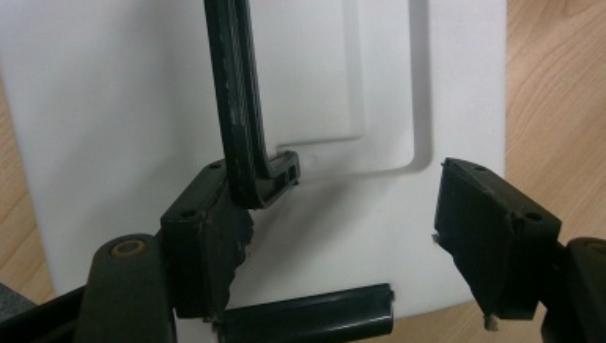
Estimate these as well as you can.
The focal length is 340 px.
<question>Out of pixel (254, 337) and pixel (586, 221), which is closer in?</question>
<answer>Pixel (254, 337)</answer>
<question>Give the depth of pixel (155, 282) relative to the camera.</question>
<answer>Around 6.1 centimeters</answer>
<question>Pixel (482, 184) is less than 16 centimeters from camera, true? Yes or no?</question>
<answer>Yes</answer>
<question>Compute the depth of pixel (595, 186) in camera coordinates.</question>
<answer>Around 17.4 centimeters</answer>
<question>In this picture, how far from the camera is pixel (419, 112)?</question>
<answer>Around 13.0 centimeters</answer>
